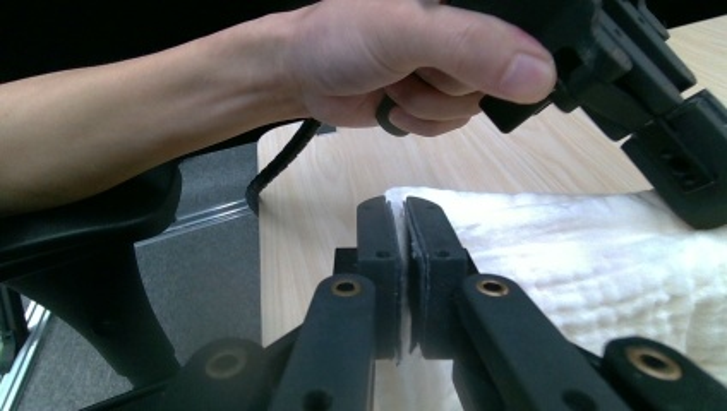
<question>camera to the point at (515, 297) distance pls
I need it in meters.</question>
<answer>0.065 meters</answer>
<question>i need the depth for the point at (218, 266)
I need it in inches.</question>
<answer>45.2 inches</answer>
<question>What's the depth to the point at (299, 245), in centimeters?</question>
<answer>27.6 centimeters</answer>
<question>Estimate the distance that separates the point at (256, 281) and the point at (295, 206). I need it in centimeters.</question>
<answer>85.0 centimeters</answer>
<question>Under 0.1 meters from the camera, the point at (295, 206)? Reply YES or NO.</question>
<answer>NO</answer>
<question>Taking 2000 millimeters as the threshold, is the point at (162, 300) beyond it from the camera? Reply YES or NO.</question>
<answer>NO</answer>
